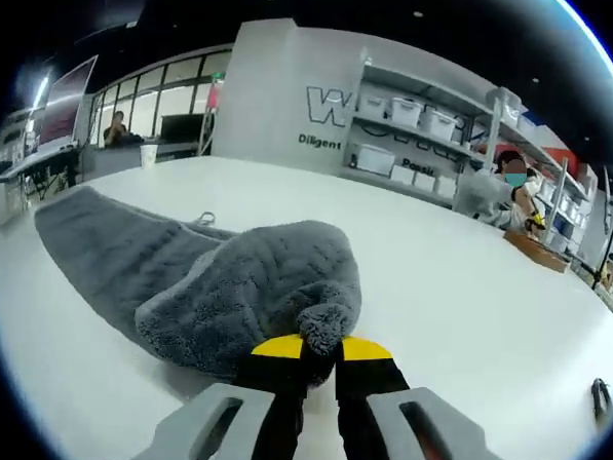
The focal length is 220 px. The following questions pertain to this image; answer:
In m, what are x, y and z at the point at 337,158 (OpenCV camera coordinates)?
(0.362, -0.853, 2.474)

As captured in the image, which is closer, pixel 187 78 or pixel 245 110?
pixel 245 110

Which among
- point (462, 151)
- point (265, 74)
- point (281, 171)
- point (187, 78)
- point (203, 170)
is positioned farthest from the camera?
point (187, 78)

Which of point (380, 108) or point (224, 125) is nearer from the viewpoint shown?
point (380, 108)

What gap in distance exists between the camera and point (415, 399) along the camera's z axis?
47mm

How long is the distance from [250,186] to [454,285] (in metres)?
0.502

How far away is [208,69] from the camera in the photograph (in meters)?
2.565

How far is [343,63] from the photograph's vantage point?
2.030 meters

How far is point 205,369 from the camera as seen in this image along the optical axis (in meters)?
0.102

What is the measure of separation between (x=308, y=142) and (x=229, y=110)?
1.098 metres

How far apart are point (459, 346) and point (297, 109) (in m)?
2.688

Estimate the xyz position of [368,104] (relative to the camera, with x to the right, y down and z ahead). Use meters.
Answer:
(0.589, -1.238, 1.808)

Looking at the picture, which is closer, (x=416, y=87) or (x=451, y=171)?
(x=416, y=87)

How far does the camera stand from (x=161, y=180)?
0.494 m

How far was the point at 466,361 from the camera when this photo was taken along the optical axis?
5.11 inches

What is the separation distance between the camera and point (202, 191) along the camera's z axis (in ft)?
1.461

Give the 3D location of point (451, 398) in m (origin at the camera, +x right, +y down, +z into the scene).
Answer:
(0.108, 0.127, 0.097)

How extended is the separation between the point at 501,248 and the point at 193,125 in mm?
3371

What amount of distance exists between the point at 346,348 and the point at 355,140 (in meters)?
2.570

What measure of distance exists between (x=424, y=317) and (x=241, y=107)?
110.52 inches

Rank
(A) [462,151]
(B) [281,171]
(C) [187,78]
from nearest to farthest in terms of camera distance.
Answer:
(B) [281,171] < (A) [462,151] < (C) [187,78]

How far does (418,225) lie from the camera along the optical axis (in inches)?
19.84

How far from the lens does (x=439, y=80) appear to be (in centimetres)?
181.9
